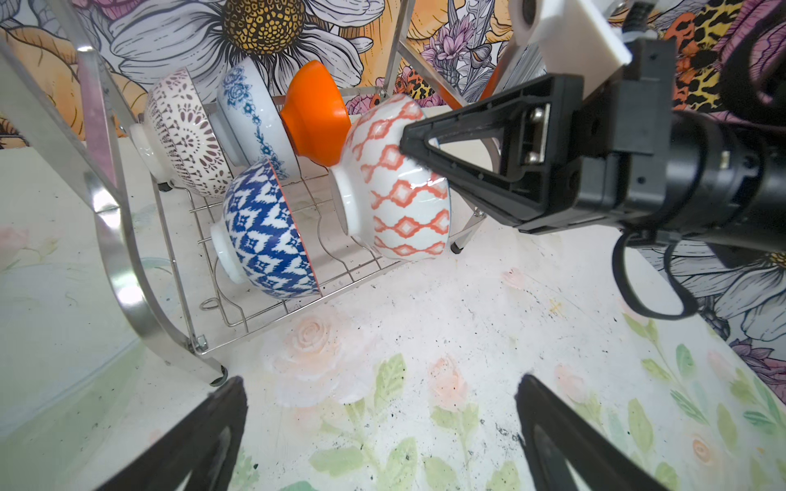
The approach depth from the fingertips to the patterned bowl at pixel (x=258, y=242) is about 0.10 m.
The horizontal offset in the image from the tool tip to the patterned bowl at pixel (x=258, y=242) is 0.08 m to the left.
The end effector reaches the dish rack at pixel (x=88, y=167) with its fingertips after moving 0.14 m to the left, 0.06 m up and 0.07 m forward.
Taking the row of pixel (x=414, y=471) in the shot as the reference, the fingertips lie above it.
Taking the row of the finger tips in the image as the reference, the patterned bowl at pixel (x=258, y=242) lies above it.
